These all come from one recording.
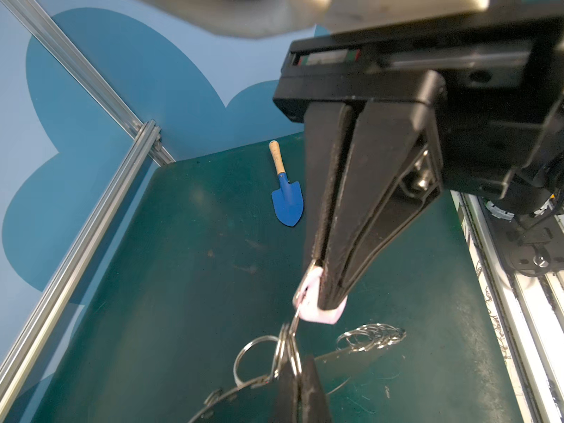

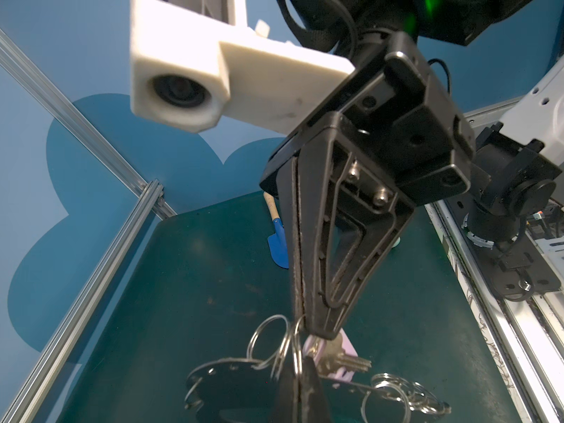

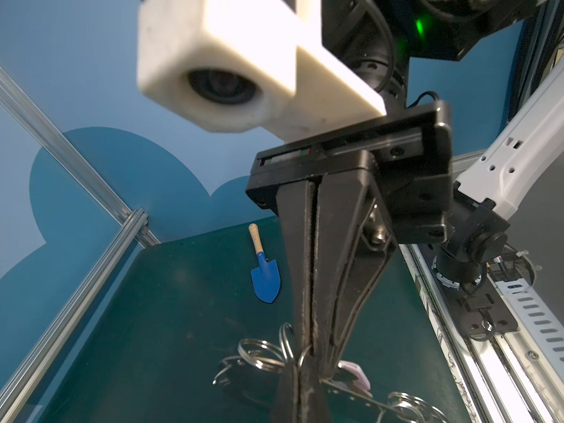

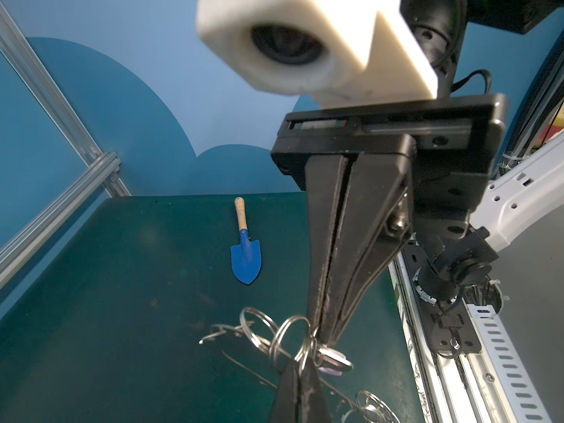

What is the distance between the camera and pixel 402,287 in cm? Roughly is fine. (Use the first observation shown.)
31 cm
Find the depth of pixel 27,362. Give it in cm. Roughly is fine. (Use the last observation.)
38 cm
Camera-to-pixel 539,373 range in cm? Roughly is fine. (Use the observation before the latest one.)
26 cm
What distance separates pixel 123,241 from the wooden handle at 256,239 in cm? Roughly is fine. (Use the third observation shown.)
35 cm
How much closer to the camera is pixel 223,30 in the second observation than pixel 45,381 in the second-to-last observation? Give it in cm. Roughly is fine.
35 cm
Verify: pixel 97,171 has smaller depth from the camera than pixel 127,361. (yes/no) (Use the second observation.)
No
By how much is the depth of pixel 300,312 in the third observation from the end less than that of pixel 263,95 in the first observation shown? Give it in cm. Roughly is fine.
47 cm
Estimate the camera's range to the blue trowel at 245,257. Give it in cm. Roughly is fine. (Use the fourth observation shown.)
47 cm
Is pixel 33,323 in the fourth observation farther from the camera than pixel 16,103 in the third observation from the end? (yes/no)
No
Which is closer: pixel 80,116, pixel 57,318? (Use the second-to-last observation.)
Pixel 57,318
